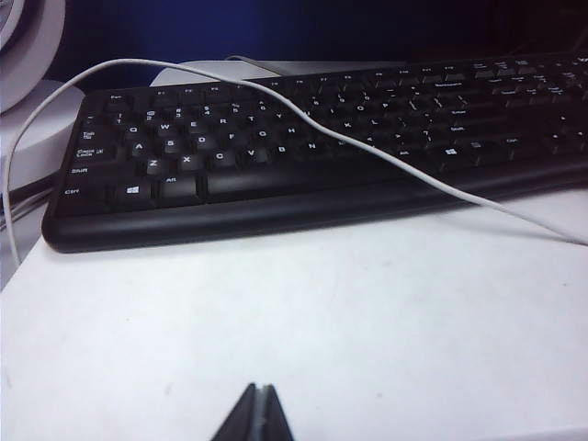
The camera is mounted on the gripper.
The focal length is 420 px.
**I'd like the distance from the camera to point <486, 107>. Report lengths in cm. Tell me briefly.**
The distance from the camera to point <486, 107> is 29 cm.

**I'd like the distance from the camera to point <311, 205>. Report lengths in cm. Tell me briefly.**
The distance from the camera to point <311, 205> is 23 cm.

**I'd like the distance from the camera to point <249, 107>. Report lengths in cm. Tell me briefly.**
The distance from the camera to point <249, 107> is 29 cm.

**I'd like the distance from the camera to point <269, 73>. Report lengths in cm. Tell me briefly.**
The distance from the camera to point <269, 73> is 46 cm.

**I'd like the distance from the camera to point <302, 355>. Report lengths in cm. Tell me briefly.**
The distance from the camera to point <302, 355> is 18 cm.

